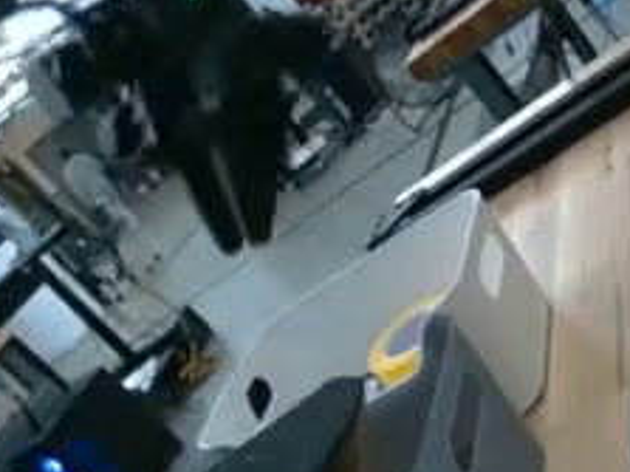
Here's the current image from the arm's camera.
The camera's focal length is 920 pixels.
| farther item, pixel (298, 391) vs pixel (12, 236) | pixel (12, 236) |
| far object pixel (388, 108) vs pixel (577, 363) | pixel (388, 108) |
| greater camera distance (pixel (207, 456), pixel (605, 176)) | pixel (605, 176) |
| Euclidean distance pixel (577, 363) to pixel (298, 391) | 8.4 in |
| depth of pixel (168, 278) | 193.8 in |
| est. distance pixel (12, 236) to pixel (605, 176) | 163.3 in |
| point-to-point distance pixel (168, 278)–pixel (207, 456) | 175.5 in |
